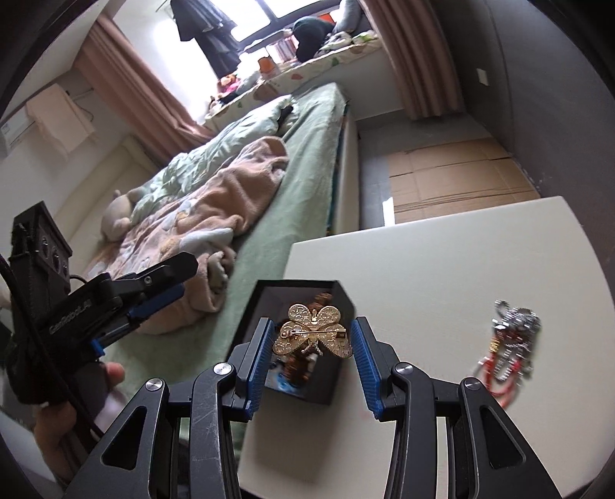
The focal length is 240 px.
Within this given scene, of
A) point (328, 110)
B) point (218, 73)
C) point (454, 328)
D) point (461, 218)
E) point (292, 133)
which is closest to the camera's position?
point (454, 328)

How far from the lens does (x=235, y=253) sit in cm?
42.8

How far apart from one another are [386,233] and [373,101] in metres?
1.530

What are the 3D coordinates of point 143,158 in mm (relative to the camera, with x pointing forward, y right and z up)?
(1737, -1650, 1051)

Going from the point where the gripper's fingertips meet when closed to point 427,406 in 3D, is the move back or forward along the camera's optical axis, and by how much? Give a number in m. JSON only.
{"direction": "back", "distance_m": 0.075}

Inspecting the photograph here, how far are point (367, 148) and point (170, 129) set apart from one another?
5.265 ft

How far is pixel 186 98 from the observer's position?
4.895 ft

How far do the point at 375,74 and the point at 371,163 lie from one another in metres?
0.691

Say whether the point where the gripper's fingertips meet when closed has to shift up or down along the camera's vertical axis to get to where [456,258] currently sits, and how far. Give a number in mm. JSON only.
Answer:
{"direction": "up", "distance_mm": 44}

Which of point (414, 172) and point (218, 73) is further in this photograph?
point (218, 73)

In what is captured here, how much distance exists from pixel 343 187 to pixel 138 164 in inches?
87.56

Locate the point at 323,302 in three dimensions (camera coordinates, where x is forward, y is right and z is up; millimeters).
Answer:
(213, 11, -35)

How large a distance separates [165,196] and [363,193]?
98.3cm

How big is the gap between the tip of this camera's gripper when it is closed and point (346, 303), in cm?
11.3

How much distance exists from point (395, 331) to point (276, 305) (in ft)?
0.490

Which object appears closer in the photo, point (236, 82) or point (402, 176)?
point (402, 176)

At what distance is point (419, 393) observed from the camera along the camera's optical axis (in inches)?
2.40

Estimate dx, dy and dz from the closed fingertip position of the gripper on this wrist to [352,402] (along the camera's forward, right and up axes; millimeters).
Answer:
(70, 39, -98)

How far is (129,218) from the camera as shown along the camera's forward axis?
1.123 metres

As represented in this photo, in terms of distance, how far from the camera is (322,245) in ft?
1.138

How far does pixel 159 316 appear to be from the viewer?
36.3 cm

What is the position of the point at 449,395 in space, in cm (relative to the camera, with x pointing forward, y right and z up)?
(6.1, 4.7, -4.5)

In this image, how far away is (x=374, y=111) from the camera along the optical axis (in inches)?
54.79

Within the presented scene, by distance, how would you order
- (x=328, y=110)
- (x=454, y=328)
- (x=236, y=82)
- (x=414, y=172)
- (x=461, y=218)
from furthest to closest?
1. (x=236, y=82)
2. (x=414, y=172)
3. (x=328, y=110)
4. (x=461, y=218)
5. (x=454, y=328)

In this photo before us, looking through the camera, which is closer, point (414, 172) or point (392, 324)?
point (392, 324)

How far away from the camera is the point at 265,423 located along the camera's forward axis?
219 millimetres

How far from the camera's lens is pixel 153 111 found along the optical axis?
1335 mm
